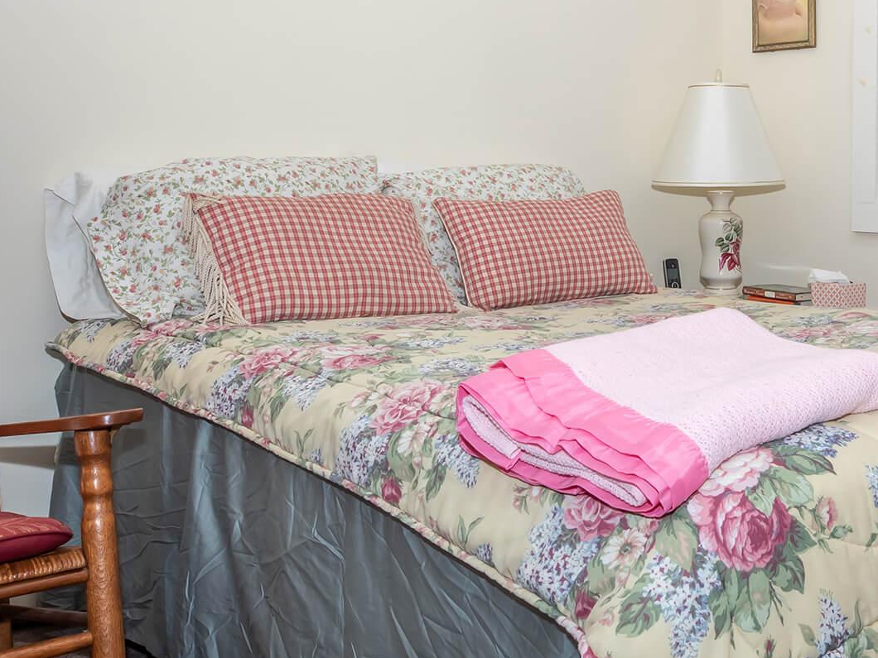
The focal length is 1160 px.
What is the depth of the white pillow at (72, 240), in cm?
268.4
